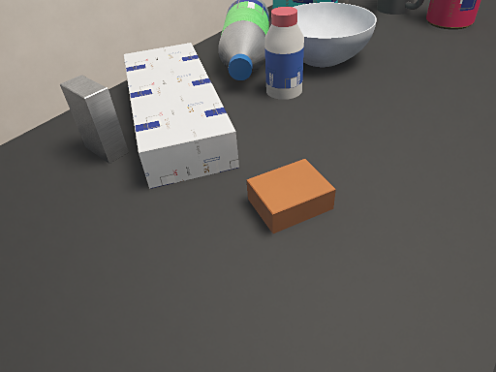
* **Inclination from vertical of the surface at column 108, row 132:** 0 deg
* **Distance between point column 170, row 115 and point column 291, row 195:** 6 inches
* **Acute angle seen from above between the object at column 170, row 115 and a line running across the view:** 73 deg
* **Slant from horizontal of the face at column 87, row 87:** 0 deg
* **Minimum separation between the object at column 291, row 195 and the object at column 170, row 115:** 2 inches
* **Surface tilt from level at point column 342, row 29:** 52 deg
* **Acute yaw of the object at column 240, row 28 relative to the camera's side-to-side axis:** 87 deg
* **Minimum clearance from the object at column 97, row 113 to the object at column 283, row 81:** 8 inches
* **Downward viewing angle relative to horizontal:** 42 deg
